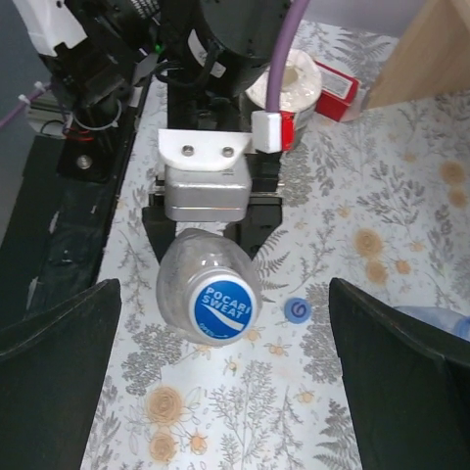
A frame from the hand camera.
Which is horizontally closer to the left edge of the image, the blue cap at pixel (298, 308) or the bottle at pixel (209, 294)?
the bottle
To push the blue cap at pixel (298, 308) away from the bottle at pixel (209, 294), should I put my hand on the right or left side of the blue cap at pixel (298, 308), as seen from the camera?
left
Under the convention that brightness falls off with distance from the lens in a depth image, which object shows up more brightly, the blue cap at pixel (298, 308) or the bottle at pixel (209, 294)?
the bottle
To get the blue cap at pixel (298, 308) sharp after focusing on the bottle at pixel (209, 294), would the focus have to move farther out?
yes
